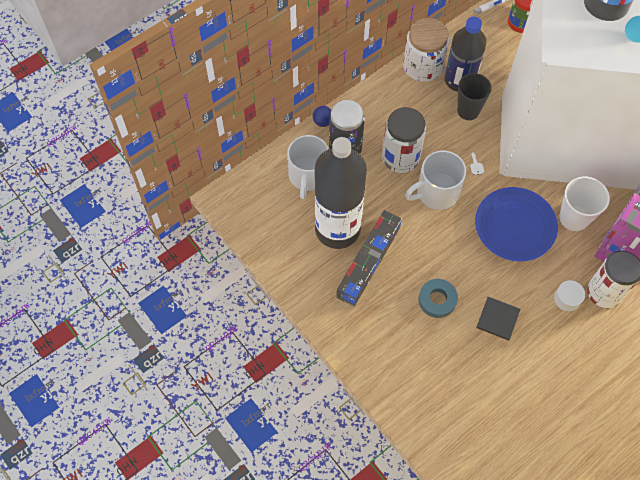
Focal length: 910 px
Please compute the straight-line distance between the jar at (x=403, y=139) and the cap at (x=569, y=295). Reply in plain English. The estimated distance from the cap at (x=569, y=295) to the jar at (x=403, y=139) is 1.4 ft.
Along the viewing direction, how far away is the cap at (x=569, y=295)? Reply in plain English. Relative to the camera, the cap at (x=569, y=295) sits at a depth of 5.4 ft.
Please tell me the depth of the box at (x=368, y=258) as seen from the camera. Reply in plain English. The box at (x=368, y=258) sits 5.5 ft from the camera.
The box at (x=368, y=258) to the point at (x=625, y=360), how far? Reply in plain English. The box at (x=368, y=258) and the point at (x=625, y=360) sit about 1.6 ft from each other.
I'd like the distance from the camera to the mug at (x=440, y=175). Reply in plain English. The estimated depth of the mug at (x=440, y=175) from the camera is 5.9 ft.
